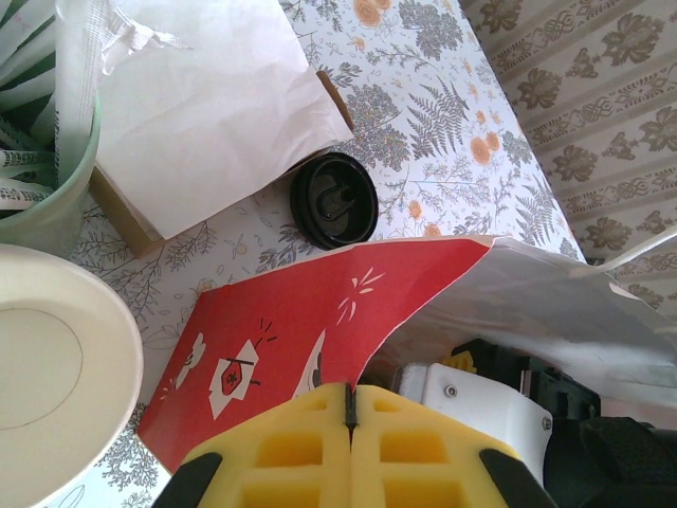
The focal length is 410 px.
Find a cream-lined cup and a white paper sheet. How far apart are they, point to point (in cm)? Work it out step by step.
Cream-lined cup: at (54, 349), depth: about 22.6 cm
White paper sheet: at (211, 106), depth: about 31.3 cm
Difference in the image plane: about 17.6 cm
Depth difference = 31.3 - 22.6 = 8.7 cm
Total distance = sqrt(difference in the image plane^2 + depth difference^2) = sqrt(17.6^2 + 8.7^2) = 19.6 cm
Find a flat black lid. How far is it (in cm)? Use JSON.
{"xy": [333, 199], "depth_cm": 39.5}
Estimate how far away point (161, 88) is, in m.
0.30
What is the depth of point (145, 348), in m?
0.30
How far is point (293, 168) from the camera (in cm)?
33.2
